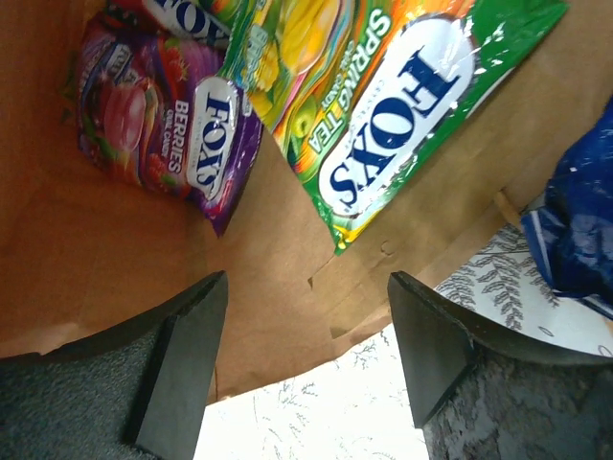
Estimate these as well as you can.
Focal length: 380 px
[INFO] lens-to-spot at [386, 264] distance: 18.7 cm
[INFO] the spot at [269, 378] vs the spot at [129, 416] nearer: the spot at [129, 416]
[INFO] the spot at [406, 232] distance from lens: 17.8 cm
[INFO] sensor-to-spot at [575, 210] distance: 9.9 cm
